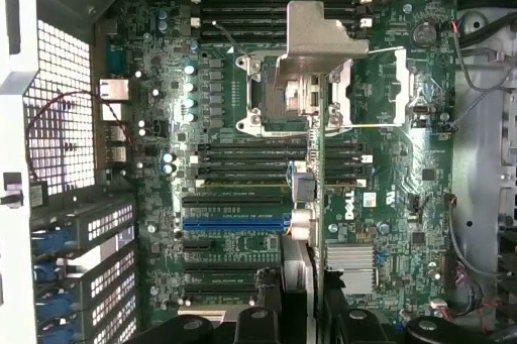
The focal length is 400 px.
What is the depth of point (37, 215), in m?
0.222
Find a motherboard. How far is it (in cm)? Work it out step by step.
Position in the image: (257, 154)
Endpoints: (108, 157), (450, 157)
Apparent size = 450 − 108 = 342 px
True size ≈ 30.2 cm
Distance from the camera = focal length × true size / apparent size = 400 × 30.2 / 342 = 35.3 cm
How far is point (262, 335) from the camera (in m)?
0.097
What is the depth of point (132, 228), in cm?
34.9
